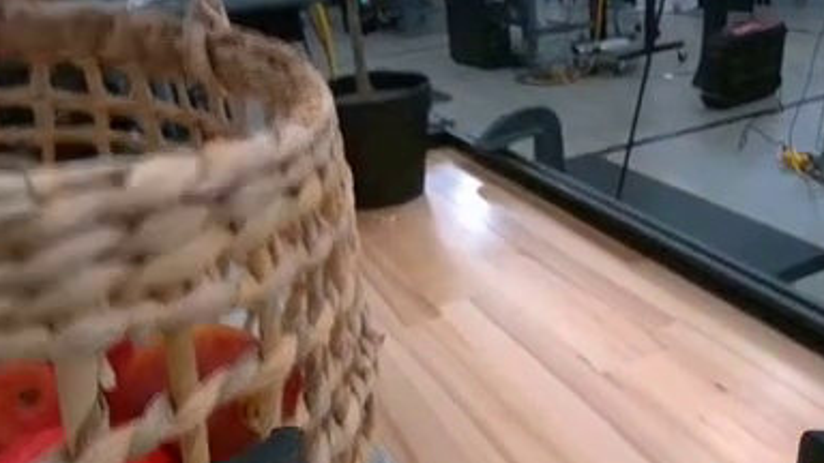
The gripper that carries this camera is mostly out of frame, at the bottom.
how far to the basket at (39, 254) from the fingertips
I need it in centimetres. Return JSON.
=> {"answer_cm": 9.4}
